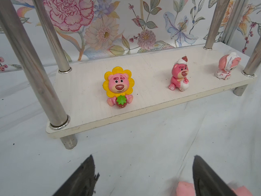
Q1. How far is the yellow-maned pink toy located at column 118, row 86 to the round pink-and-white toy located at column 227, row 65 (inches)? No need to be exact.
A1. 10

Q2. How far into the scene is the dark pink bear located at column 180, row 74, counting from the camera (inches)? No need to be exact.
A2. 11

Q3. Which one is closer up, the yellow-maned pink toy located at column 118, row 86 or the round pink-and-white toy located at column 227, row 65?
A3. yellow-maned pink toy

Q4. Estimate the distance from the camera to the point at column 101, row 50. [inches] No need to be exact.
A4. 22

